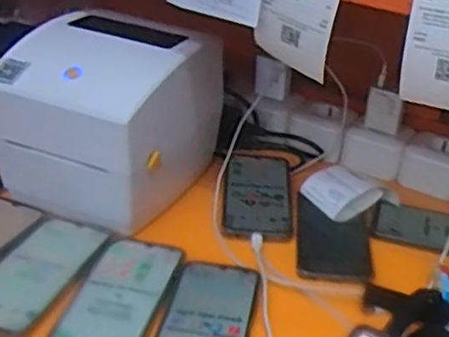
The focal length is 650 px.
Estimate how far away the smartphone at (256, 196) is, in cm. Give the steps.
Edge pixels: (263, 153), (264, 240)
Physical size parallel to the image plane ≈ 10.4 cm
Apparent size = √((264 − 263)² + (240 − 153)²) = 87 px
Depth = focal length × physical size / apparent size = 650 × 10.4 / 87 = 77.7 cm
